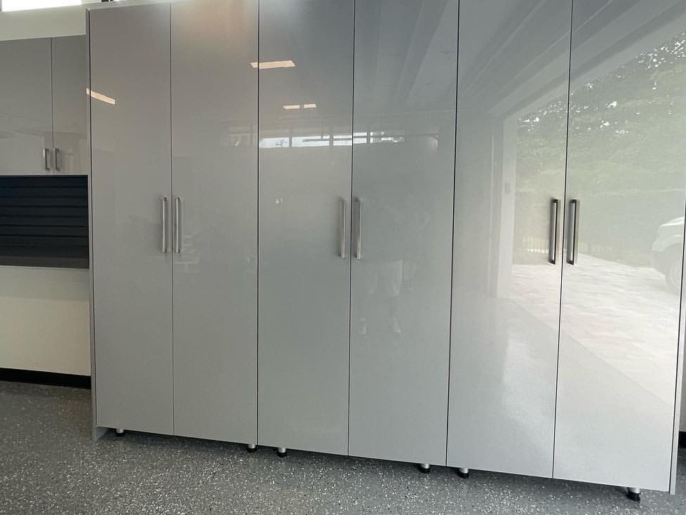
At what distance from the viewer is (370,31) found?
6.36 ft

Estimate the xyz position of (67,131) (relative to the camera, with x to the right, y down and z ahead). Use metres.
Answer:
(-1.82, -0.83, 2.35)

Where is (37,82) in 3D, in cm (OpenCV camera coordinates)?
(-204, -116, 232)

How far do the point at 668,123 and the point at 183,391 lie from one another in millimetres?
2757

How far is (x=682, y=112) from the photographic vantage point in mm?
1931

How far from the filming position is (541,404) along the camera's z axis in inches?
85.3

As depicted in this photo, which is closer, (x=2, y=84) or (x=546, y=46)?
(x=546, y=46)

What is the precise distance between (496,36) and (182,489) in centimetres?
270

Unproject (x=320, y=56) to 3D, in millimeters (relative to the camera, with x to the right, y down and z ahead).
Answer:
(-123, -1036, 1961)

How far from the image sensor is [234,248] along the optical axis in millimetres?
2131

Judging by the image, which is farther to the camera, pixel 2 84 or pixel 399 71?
pixel 2 84

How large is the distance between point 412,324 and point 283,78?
1429 millimetres

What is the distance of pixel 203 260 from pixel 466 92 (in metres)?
1.61

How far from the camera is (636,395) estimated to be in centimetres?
214

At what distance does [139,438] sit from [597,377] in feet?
8.31

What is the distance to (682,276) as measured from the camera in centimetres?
203

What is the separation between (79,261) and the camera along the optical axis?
2277mm

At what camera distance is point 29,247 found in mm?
2698

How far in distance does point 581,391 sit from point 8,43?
3949 mm

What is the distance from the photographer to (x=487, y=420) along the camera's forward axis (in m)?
2.19
